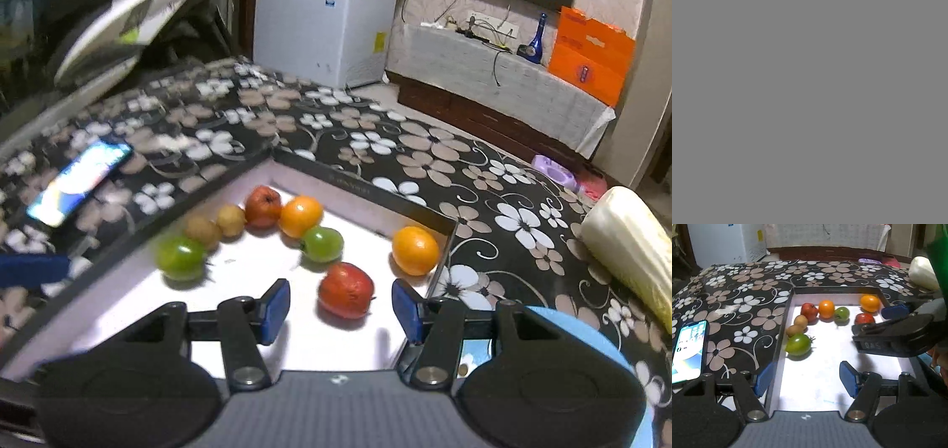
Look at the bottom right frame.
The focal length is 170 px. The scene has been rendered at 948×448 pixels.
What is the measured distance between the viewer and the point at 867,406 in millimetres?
67

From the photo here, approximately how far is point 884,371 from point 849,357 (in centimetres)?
5.5

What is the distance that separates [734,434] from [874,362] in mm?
217

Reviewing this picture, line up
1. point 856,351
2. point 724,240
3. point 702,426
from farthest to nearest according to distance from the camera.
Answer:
point 724,240 > point 856,351 > point 702,426

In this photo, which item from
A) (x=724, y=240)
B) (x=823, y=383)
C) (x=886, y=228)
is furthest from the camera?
(x=724, y=240)

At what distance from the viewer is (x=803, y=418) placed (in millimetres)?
61

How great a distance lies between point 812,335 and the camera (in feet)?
0.911

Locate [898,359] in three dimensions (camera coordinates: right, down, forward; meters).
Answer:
(0.132, 0.037, 0.227)

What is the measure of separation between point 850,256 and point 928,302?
172.5 cm

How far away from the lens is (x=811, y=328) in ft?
0.949

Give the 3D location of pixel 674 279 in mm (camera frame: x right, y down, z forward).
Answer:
(-1023, -411, 922)

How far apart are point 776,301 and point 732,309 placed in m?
0.101

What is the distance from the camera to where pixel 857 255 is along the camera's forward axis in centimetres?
161.5

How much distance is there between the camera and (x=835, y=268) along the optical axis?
1.604 feet

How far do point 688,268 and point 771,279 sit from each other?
1.111 m

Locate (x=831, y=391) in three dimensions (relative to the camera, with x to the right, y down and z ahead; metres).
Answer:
(0.027, 0.069, 0.204)

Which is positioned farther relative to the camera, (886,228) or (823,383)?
(886,228)

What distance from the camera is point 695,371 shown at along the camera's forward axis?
21.5cm

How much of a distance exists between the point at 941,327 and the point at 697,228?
2285 mm

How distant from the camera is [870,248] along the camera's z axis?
5.014 feet

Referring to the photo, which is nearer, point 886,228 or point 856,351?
point 856,351

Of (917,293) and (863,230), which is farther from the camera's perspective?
(863,230)

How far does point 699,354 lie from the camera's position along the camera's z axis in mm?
239
